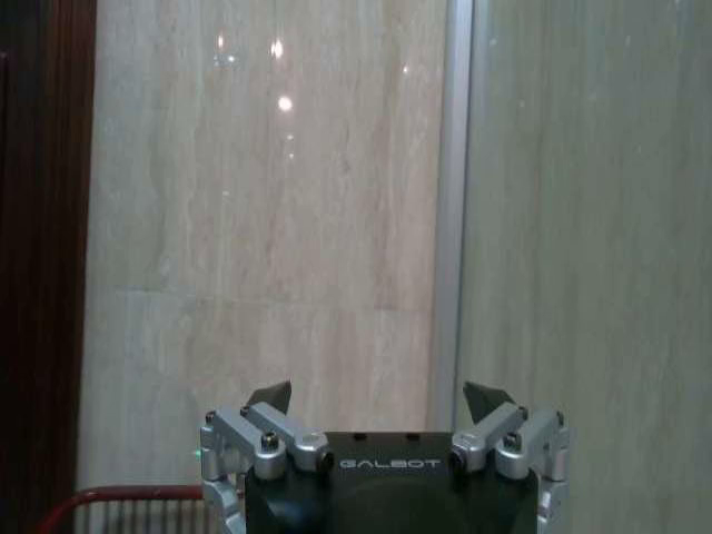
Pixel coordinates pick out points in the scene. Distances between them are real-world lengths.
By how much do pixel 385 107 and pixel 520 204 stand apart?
23.7 cm

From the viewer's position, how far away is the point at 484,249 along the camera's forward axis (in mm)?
539

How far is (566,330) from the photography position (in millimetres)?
570

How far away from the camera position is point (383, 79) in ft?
1.77

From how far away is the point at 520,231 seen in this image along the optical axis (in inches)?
22.06

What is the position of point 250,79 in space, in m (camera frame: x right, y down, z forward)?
(-0.158, -0.206, 0.518)

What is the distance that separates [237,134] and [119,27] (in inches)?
7.62

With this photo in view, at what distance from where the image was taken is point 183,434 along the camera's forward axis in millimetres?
502

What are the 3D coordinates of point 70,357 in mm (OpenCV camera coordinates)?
(-386, 88, 474)

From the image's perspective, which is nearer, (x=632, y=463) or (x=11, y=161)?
(x=11, y=161)

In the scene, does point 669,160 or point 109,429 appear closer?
point 109,429

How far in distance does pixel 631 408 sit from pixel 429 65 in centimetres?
52.5

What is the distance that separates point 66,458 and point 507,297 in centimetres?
64.2

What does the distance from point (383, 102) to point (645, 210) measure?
45.3cm

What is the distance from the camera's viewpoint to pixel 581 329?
0.57m

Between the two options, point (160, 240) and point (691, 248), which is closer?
point (160, 240)

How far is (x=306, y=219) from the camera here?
525mm

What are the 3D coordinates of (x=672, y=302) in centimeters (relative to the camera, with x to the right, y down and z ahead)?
(51.6, 4.0, 59.3)

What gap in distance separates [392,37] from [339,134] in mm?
137

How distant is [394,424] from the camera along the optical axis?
21.29 inches

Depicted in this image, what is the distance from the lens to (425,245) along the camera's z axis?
543 mm
